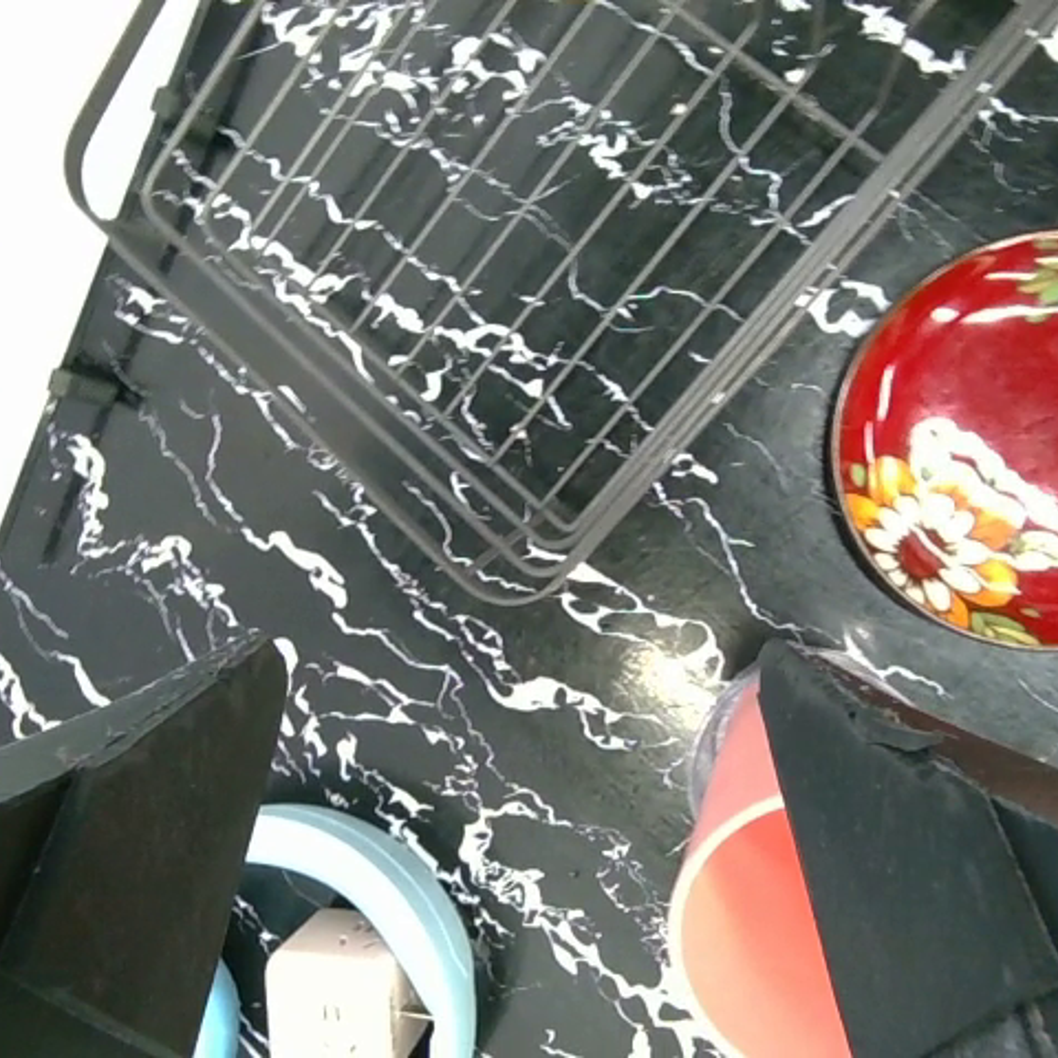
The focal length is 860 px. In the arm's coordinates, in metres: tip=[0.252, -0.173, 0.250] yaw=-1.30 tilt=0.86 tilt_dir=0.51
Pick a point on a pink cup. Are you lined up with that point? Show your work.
Pink cup: at (743, 942)
Going straight down, the gripper lands at: (671, 562)
Gap right in the image ≈ 0.037 m
Gap up in the image ≈ -0.098 m
Image right, in the arm's axes = (cos(yaw), sin(yaw)) = (cos(-1.30), sin(-1.30)) = (0.267, -0.964)
Image up, in the arm's axes = (-sin(yaw), cos(yaw)) = (0.964, 0.267)
Move = gap right * image right + gap up * image up = 0.037 * (0.267, -0.964) + (-0.098) * (0.964, 0.267) = (-0.085, -0.062) m
Goal = tip + move = (0.252, -0.173) + (-0.085, -0.062) = (0.167, -0.235) m
Length of the move = sqrt((-0.085)^2 + (-0.062)^2) = 0.105 m
Lined up (within 0.02 m)? 0.105 >= 0.02, so no
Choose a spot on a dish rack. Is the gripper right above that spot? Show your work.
Dish rack: at (499, 236)
Going straight down, the gripper lands at: (671, 562)
Gap right in the image ≈ -0.081 m
Gap up in the image ≈ 0.147 m
Image right, in the arm's axes = (cos(yaw), sin(yaw)) = (cos(-1.30), sin(-1.30)) = (0.267, -0.964)
Image up, in the arm's axes = (-sin(yaw), cos(yaw)) = (0.964, 0.267)
Move = gap right * image right + gap up * image up = -0.081 * (0.267, -0.964) + 0.147 * (0.964, 0.267) = (0.120, 0.117) m
Goal = tip + move = (0.252, -0.173) + (0.120, 0.117) = (0.372, -0.056) m
Length of the move = sqrt(0.120^2 + 0.117^2) = 0.168 m
Lined up (within 0.02 m)? 0.168 >= 0.02, so no
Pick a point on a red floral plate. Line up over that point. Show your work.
Red floral plate: at (1032, 452)
Going straight down, the gripper lands at: (671, 562)
Gap right in the image ≈ 0.142 m
Gap up in the image ≈ 0.048 m
Image right, in the arm's axes = (cos(yaw), sin(yaw)) = (cos(-1.30), sin(-1.30)) = (0.267, -0.964)
Image up, in the arm's axes = (-sin(yaw), cos(yaw)) = (0.964, 0.267)
Move = gap right * image right + gap up * image up = 0.142 * (0.267, -0.964) + 0.048 * (0.964, 0.267) = (0.084, -0.124) m
Goal = tip + move = (0.252, -0.173) + (0.084, -0.124) = (0.336, -0.297) m
Length of the move = sqrt(0.084^2 + (-0.124)^2) = 0.150 m
Lined up before the move (within 0.02 m)? 0.150 >= 0.02, so no
